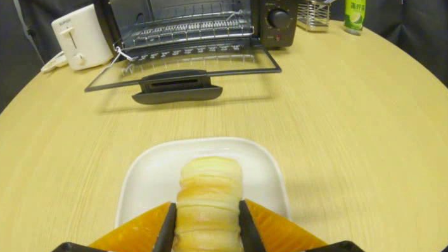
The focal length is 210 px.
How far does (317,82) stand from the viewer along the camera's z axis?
26.7 centimetres

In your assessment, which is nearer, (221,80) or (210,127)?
(210,127)

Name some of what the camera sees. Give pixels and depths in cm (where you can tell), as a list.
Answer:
- green bottle (355,7): 36.8 cm
- white pop-up toaster (80,37): 29.5 cm
- white square plate (153,171): 18.2 cm
- wire basket (313,13)
- wire rack (188,29)
- black toaster oven (278,4): 25.9 cm

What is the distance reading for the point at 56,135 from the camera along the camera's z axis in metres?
0.230

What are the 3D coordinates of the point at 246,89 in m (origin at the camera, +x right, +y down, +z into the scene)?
(0.030, -0.054, 0.262)

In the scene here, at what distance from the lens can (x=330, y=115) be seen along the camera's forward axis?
0.221 meters

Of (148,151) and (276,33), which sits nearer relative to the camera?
(148,151)

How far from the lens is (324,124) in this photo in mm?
211

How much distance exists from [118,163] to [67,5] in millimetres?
785

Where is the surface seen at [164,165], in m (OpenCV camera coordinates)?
(-0.056, 0.043, 0.186)

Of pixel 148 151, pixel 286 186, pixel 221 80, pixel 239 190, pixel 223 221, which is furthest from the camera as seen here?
pixel 221 80

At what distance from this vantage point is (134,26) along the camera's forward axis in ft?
1.149

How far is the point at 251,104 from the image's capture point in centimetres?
24.2

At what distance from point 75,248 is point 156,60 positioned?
0.318 m

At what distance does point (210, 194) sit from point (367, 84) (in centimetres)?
29.6

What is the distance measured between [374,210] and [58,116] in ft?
1.442

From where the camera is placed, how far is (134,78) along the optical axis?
1.016 feet

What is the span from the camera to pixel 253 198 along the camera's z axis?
159 mm
